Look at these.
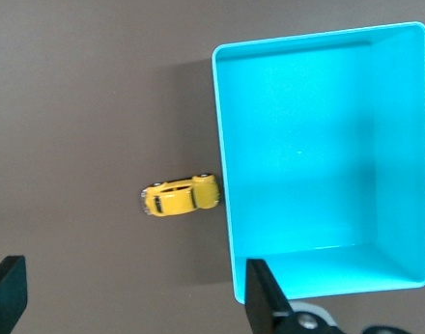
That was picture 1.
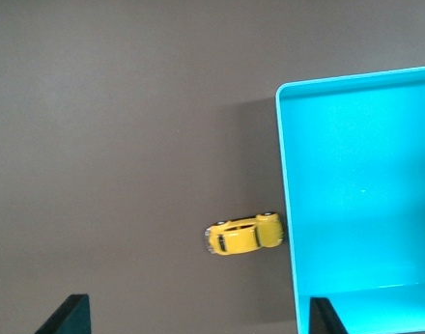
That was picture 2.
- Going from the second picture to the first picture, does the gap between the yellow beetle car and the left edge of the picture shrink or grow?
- Shrink.
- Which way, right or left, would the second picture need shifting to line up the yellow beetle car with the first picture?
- Left.
